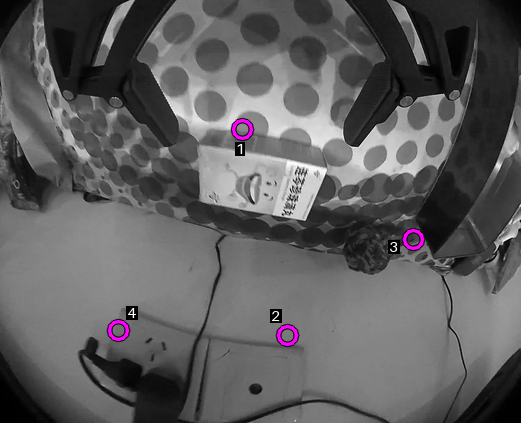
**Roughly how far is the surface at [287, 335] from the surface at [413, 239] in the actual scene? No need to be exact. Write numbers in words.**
two hundred millimetres

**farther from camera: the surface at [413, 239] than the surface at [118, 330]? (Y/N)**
Y

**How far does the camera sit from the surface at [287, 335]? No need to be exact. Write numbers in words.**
one hundred fifty-four millimetres

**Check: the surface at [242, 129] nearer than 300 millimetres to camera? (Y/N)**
Y

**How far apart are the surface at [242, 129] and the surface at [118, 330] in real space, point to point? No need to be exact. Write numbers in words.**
one hundred ninety-nine millimetres

